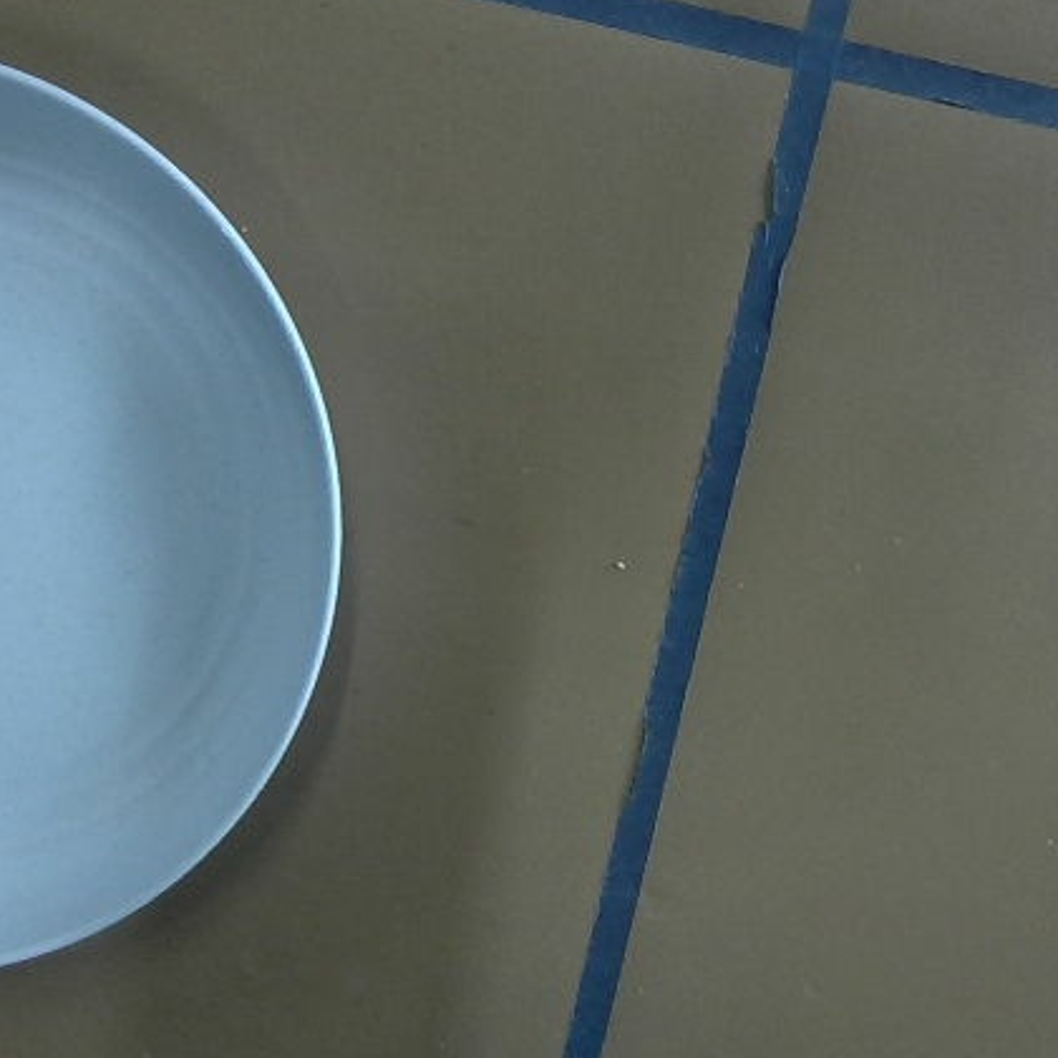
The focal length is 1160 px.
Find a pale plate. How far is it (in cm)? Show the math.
Position in the image: (99, 472)
Endpoints: (98, 112), (98, 928)
Apparent span = 928 - 112 = 816 px
Actual span ≈ 20.2 cm
Depth = focal length × actual span / apparent span = 1160 × 20.2 / 816 = 28.7 cm
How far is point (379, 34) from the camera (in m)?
0.301
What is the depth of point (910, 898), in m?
0.315
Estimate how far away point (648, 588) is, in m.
0.310
